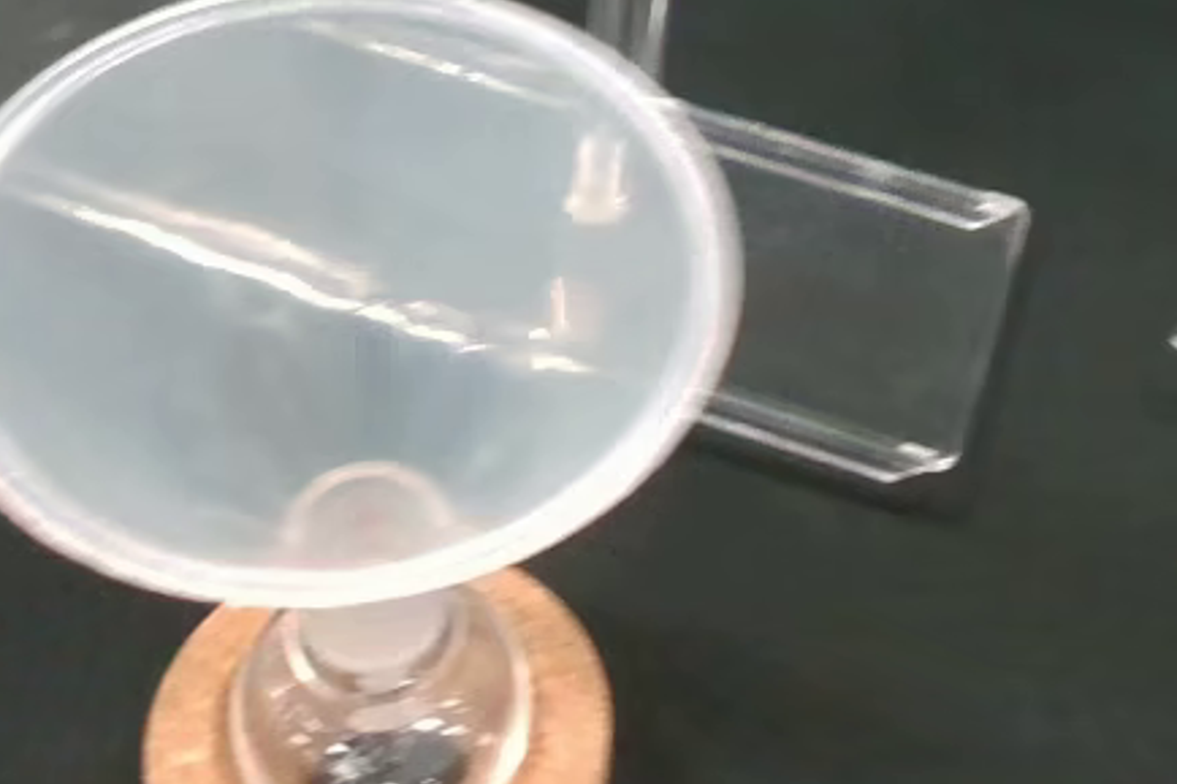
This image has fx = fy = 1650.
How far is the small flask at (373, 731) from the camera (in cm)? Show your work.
True size ≈ 5.2 cm
Edge pixels: (230, 751), (536, 709)
Size in the image = √((536 - 230)² + (751 - 709)²) = 309 px
Distance = focal length · true size / size in the image = 1650 · 5.2 / 309 = 27.8 cm
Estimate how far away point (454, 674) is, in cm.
28.3
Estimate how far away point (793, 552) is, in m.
0.356
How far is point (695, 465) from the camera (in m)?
0.369
